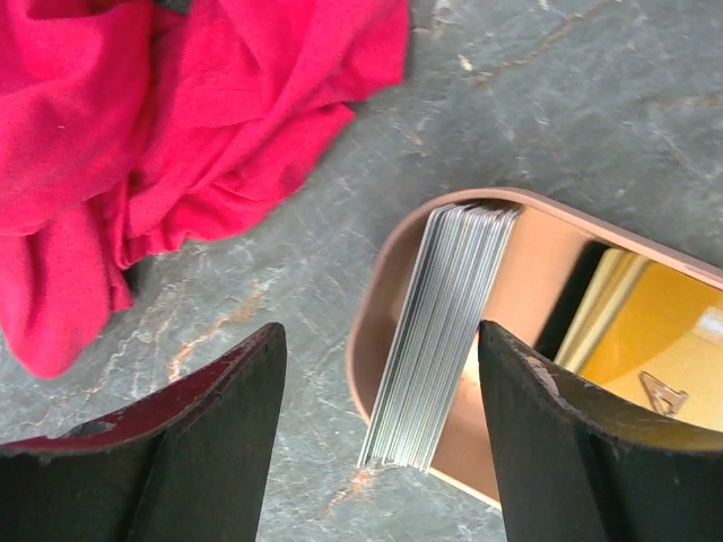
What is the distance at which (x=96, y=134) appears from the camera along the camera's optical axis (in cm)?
17.5

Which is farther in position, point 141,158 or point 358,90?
point 141,158

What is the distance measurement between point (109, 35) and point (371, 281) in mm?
127

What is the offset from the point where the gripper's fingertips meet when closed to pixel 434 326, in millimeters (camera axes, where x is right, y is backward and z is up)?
(16, 6, 3)

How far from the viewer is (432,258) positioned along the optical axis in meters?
0.14

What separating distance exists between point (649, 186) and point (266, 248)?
159 mm

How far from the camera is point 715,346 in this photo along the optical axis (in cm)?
15.1

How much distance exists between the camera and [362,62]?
0.573 feet

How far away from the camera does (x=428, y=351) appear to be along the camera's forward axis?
14.6 centimetres

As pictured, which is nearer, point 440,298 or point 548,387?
point 548,387

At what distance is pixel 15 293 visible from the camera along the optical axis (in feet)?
0.70

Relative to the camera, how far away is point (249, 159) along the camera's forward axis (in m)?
0.20

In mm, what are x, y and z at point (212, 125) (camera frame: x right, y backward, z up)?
(-57, -190, 56)

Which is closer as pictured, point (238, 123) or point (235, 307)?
point (238, 123)

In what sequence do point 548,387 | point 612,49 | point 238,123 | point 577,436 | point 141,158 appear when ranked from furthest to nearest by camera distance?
1. point 141,158
2. point 238,123
3. point 612,49
4. point 548,387
5. point 577,436

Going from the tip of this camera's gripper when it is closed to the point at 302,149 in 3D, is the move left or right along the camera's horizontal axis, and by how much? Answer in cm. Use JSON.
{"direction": "left", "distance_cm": 2.9}

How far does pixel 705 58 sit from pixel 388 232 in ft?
0.41

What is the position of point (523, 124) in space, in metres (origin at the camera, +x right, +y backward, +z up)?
(0.060, -0.177, 0.054)

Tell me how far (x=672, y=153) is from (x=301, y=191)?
0.471 feet

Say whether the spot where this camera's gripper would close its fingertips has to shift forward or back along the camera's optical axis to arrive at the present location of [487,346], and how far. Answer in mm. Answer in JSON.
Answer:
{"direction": "back", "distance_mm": 18}

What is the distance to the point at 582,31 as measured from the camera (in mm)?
164

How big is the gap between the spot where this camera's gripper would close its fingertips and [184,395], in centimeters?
6.9

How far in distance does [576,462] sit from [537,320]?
11.9cm

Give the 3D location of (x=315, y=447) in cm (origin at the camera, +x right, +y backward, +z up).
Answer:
(-2.2, -24.2, -8.7)

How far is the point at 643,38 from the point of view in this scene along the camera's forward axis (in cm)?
15.8

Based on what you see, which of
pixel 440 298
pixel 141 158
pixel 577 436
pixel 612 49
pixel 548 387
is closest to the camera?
pixel 577 436

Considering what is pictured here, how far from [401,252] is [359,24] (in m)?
0.08
